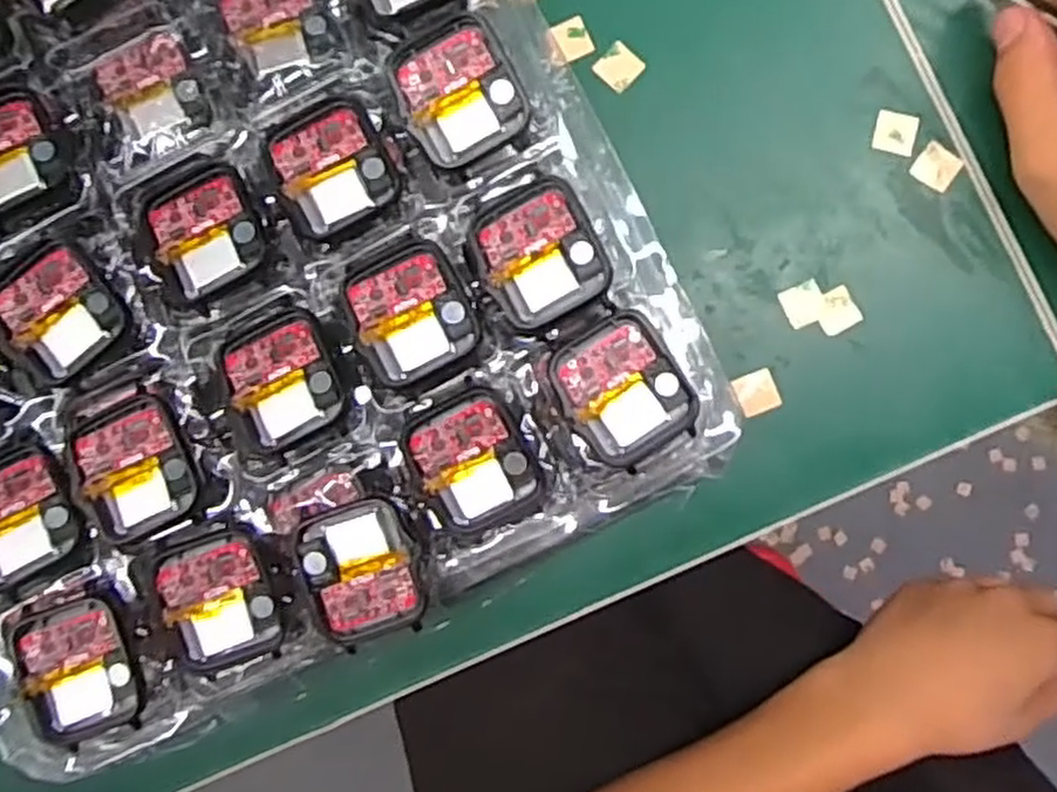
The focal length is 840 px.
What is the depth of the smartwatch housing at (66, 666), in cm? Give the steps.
Endpoints: (43, 597), (85, 738)
True size ≈ 4.8 cm
Size in the image = sqrt((85 - 43)^2 + (738 - 597)^2) = 147 px
Depth = focal length * true size / size in the image = 840 * 4.8 / 147 = 27.4 cm
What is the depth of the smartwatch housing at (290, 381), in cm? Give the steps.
Endpoints: (258, 326), (305, 440)
True size ≈ 4.0 cm
Size in the image = sqrt((305 - 258)^2 + (440 - 326)^2) = 123 px
Depth = focal length * true size / size in the image = 840 * 4.0 / 123 = 27.3 cm
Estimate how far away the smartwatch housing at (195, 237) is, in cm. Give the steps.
Endpoints: (170, 183), (238, 288)
True size ≈ 4.1 cm
Size in the image = sqrt((238 - 170)^2 + (288 - 183)^2) = 125 px
Depth = focal length * true size / size in the image = 840 * 4.1 / 125 = 27.6 cm
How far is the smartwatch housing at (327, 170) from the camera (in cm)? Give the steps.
Endpoints: (300, 115), (360, 224)
True size ≈ 4.1 cm
Size in the image = sqrt((360 - 300)^2 + (224 - 115)^2) = 124 px
Depth = focal length * true size / size in the image = 840 * 4.1 / 124 = 27.8 cm
